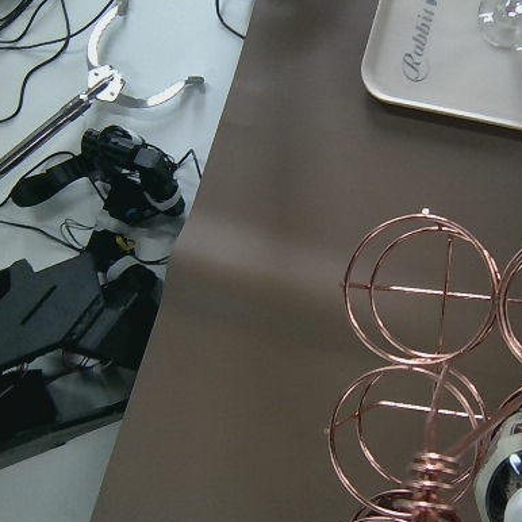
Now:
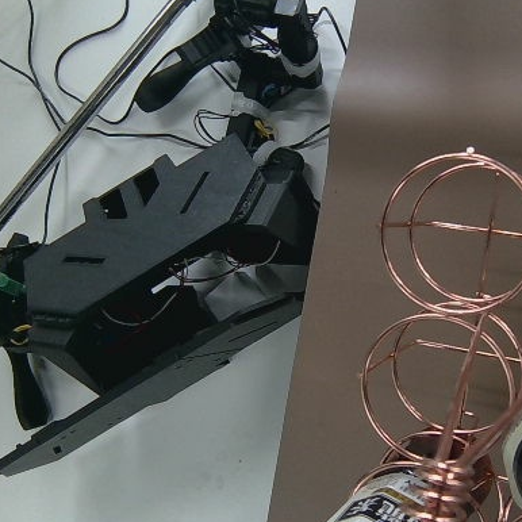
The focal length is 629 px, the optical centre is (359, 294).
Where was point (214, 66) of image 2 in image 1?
[89, 178]
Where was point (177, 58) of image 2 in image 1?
[58, 162]
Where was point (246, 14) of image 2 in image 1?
[109, 157]
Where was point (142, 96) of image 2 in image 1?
[19, 192]
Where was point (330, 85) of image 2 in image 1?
[188, 214]
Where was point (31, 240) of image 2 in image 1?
out of view
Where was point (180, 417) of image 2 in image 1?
[11, 488]
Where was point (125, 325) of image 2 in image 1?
out of view
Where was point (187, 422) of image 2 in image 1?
[17, 494]
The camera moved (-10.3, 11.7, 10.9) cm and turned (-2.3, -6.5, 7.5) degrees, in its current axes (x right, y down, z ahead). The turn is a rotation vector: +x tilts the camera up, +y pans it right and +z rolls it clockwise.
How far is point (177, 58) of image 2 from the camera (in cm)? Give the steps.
In image 1: (58, 162)
Lens distortion: small
With the camera's turn undone = (58, 162) rotated by (2.3, 6.5, -7.5) degrees = (124, 177)
Shift in y = 177 − 58 = 119 px
Pixels from centre = 177 − 294 = -117 px
Depth = (focal length × move down − pixels from centre × move ahead) ÷ shift = (629 × 11.7 − (-117) × 10.9) ÷ 119 = (7359.3 − (-1275.3)) ÷ 119 = 8634.6 ÷ 119 = 72.6 cm
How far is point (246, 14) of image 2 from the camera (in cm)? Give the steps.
In image 1: (109, 157)
Lens distortion: small
With the camera's turn undone = (109, 157) rotated by (2.3, 6.5, -7.5) degrees = (170, 165)
Shift in y = 165 − 14 = 151 px
Pixels from centre = 165 − 294 = -129 px
Depth = (focal length × move down − pixels from centre × move ahead) ÷ shift = (629 × 11.7 − (-129) × 10.9) ÷ 151 = (7359.3 − (-1406.1)) ÷ 151 = 8765.4 ÷ 151 = 58.0 cm
